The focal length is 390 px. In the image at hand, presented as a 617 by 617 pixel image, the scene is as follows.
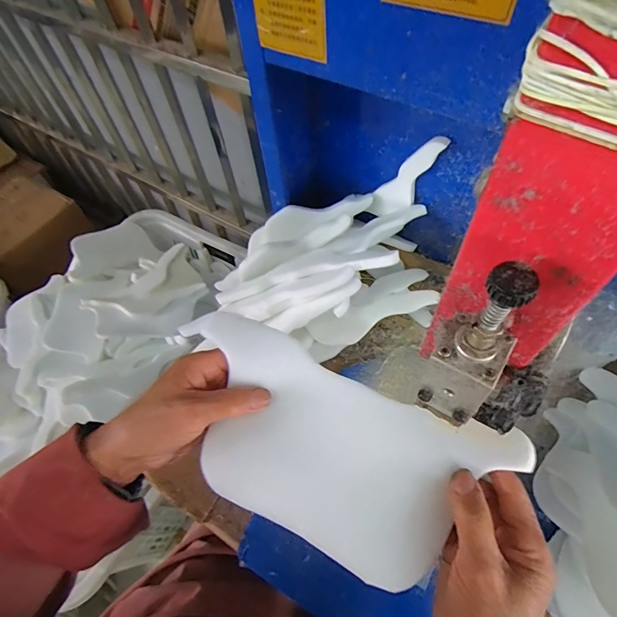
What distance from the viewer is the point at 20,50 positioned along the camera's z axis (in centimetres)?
98.7

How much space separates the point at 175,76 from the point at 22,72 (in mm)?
697

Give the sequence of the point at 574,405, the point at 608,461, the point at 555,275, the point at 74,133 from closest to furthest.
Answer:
the point at 555,275
the point at 608,461
the point at 574,405
the point at 74,133

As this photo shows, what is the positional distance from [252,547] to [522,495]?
29.6 cm

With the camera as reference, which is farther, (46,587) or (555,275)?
(46,587)

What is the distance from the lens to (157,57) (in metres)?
0.707

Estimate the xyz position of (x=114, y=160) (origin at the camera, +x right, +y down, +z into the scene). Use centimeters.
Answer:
(-56.0, -42.8, 111.9)

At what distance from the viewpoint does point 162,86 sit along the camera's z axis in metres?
0.769

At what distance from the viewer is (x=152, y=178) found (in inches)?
42.14

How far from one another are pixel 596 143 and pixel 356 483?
0.247 metres

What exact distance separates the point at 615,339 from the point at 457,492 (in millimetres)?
291

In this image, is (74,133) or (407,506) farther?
(74,133)

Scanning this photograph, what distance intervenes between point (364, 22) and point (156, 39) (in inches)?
20.33

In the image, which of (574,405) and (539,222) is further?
(574,405)

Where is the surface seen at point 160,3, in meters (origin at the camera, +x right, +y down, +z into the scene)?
(-0.251, -0.517, 0.658)

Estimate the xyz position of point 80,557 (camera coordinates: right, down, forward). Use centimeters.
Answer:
(-17.8, 19.5, 30.4)

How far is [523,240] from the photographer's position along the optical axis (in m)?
0.162

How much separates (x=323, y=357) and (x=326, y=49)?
13.70 inches

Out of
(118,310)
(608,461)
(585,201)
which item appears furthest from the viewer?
(118,310)

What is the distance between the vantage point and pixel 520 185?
14.6 centimetres

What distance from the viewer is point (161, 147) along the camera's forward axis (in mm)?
978

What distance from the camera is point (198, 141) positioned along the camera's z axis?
2.908ft

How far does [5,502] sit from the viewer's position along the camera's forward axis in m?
0.272
